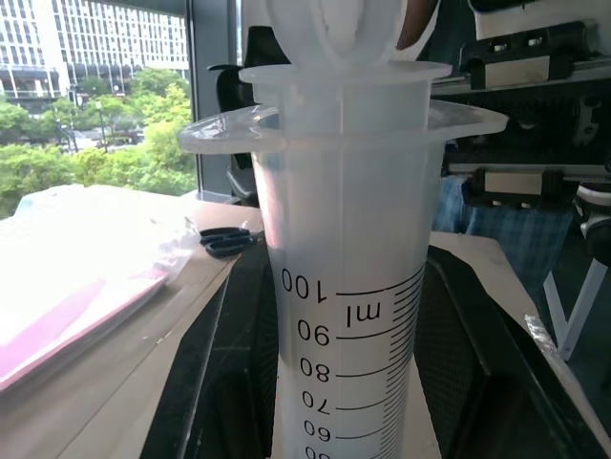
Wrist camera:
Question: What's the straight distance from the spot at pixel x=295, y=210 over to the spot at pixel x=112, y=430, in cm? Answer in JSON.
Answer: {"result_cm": 28.0}

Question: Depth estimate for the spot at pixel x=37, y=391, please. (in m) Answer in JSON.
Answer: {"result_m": 0.286}

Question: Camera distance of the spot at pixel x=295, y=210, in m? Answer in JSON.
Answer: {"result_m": 0.068}

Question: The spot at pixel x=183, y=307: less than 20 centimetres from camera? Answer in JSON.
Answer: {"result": false}

